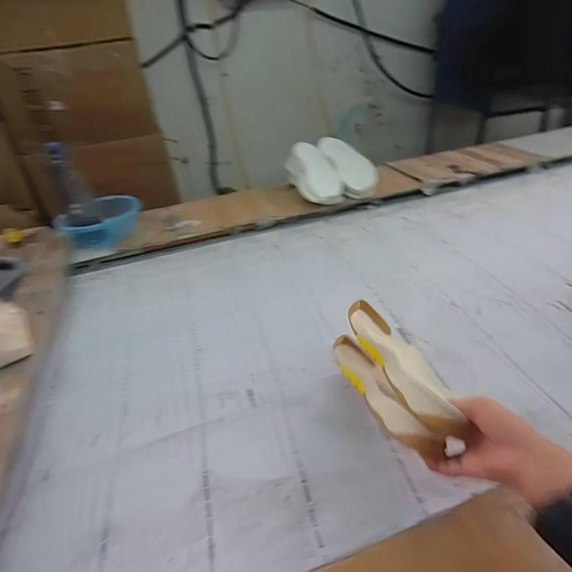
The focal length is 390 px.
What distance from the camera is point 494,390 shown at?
604mm

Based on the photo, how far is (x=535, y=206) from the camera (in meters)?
1.098

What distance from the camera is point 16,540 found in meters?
0.480

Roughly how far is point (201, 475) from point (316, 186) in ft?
2.950

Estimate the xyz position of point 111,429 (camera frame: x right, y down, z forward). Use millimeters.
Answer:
(-268, 221, 597)

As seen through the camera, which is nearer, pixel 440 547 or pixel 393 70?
pixel 440 547

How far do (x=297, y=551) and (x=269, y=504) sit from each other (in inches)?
2.52

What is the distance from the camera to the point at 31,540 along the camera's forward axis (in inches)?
18.81

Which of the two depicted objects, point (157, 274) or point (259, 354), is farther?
point (157, 274)

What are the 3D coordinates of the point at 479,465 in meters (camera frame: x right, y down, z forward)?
(0.191, 0.177, 0.382)

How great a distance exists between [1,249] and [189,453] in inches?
36.99

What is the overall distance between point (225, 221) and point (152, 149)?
3.391 feet

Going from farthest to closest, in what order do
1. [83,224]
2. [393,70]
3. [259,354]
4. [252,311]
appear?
[393,70]
[83,224]
[252,311]
[259,354]

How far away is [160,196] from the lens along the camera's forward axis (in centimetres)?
204.0

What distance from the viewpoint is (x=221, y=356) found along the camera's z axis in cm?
69.6

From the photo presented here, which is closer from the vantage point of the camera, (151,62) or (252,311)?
(252,311)

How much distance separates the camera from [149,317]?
2.738 feet

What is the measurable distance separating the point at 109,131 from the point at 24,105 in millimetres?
347

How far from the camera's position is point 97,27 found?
1710mm

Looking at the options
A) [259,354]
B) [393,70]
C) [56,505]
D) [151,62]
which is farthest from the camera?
[393,70]

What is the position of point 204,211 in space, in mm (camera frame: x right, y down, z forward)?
(-254, -231, 1207)

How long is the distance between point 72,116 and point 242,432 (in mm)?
1795

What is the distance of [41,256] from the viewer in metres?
0.985
